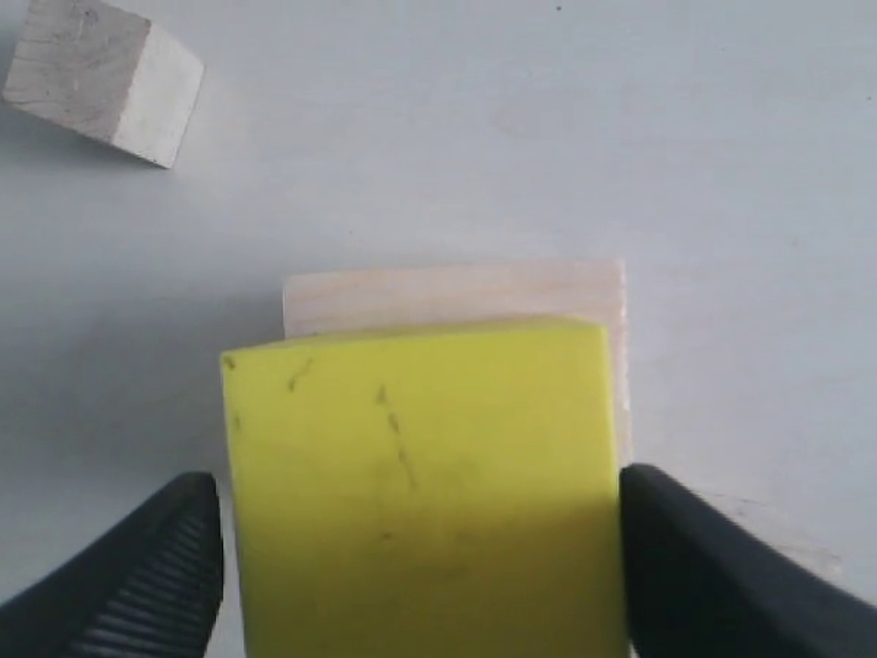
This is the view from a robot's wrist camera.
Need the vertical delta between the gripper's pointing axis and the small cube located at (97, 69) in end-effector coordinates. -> That's 7 cm up, gripper frame.
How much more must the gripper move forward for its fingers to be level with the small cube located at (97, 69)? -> 13 cm ahead.
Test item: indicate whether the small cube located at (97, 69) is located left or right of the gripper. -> Pretty sure it's left.
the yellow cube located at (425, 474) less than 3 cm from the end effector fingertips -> yes
